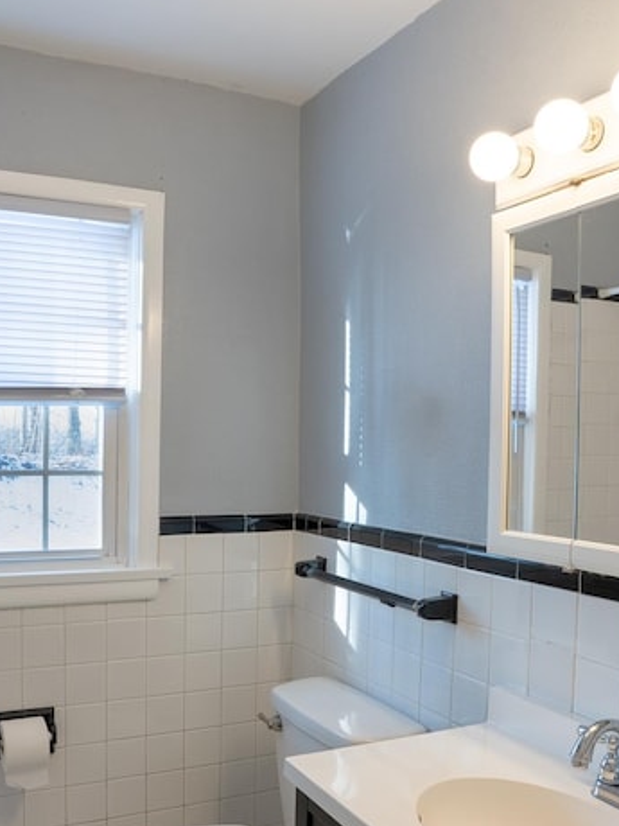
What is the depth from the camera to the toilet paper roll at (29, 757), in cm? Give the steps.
Edges: (25, 717), (25, 790)
Physical span parallel to the image plane ≈ 19.4 cm
Span in the image = 790 - 717 = 73 px
Focal length ≈ 800 px
Distance = focal length × physical span / span in the image = 800 × 19.4 / 73 = 212.6 cm
